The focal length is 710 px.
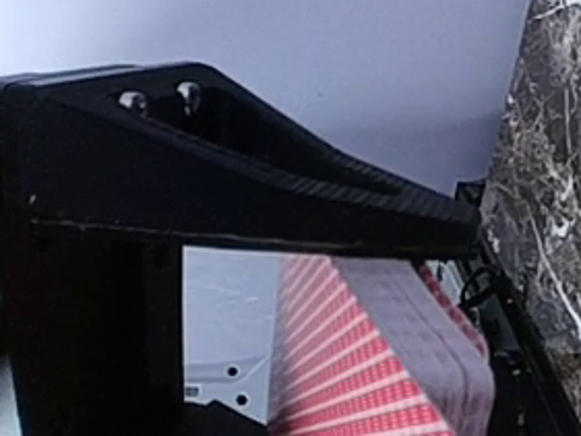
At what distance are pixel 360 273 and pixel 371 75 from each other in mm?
454

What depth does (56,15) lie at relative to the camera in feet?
1.655

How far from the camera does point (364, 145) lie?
57.3cm

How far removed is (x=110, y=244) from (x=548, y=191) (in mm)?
342

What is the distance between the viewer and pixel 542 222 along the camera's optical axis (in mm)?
435

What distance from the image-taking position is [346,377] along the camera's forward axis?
9.9 cm

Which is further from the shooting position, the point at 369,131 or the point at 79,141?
the point at 369,131

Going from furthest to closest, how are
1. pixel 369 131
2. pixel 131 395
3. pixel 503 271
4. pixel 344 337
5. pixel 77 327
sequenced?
1. pixel 369 131
2. pixel 503 271
3. pixel 131 395
4. pixel 77 327
5. pixel 344 337

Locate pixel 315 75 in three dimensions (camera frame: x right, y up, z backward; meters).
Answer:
(0.018, 0.109, -0.539)

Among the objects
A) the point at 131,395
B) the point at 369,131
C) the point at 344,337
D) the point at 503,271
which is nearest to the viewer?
the point at 344,337

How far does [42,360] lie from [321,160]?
67 millimetres

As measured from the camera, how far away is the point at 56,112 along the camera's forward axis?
108 mm

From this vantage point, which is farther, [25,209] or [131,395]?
[131,395]

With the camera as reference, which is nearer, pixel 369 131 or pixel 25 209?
pixel 25 209

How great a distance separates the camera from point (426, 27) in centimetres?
52.0

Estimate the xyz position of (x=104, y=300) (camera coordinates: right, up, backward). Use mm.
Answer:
(-40, -17, -149)

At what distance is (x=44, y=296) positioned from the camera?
0.128 m

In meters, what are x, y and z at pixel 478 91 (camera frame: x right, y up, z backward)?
(0.150, 0.102, -0.549)

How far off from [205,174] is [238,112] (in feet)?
0.132

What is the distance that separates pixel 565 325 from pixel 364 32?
0.867 feet

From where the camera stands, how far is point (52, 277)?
5.10 inches

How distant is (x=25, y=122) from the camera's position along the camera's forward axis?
0.357 ft

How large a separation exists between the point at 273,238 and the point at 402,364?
1.43 inches
